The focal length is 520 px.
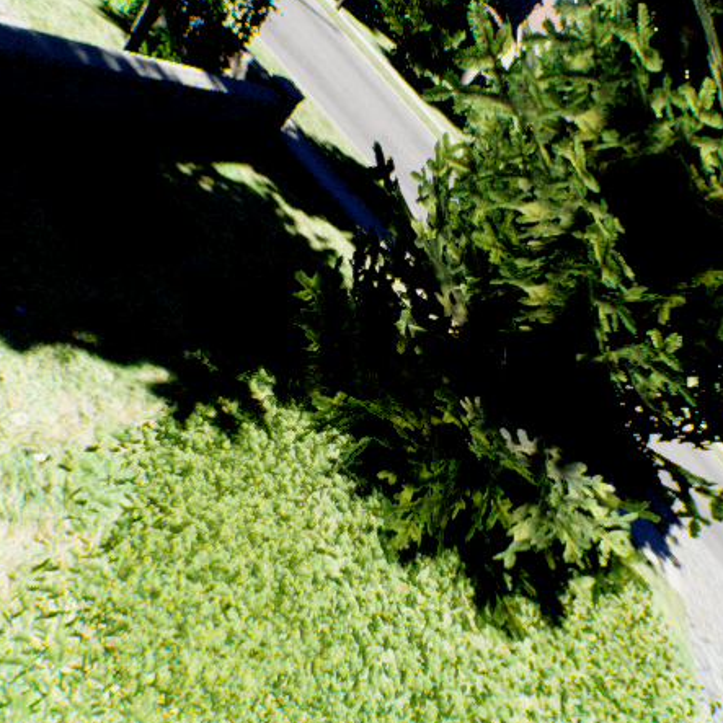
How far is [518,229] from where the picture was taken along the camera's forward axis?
14.3 feet

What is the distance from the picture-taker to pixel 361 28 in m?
23.7

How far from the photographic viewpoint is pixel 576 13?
3.56 m

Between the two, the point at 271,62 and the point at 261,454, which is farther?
the point at 271,62

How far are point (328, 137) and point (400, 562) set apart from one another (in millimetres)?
8976

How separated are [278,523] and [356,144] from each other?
10429 millimetres

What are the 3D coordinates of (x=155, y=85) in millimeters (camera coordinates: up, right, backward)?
(3163, -2331, -6087)

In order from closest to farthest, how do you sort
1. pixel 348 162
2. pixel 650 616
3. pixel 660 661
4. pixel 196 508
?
pixel 196 508 < pixel 660 661 < pixel 650 616 < pixel 348 162

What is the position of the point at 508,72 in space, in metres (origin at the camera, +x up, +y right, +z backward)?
(2.11, 1.08, -3.72)

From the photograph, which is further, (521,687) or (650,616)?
(650,616)

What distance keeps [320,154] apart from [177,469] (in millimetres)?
7739

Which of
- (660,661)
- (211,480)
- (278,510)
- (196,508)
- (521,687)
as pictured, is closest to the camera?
(196,508)

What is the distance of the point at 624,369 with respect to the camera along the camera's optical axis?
4068mm

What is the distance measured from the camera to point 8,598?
2964 millimetres

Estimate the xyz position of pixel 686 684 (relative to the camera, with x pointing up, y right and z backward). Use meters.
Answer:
(-4.66, 4.71, -7.33)

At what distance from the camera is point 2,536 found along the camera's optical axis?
10.2ft

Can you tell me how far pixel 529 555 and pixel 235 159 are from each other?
6692 millimetres

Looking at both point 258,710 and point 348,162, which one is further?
point 348,162

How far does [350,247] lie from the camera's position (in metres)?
8.64

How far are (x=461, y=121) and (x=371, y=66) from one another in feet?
27.7

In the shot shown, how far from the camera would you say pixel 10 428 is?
350 centimetres

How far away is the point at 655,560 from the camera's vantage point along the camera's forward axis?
9.08 metres

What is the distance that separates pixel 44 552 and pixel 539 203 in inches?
152
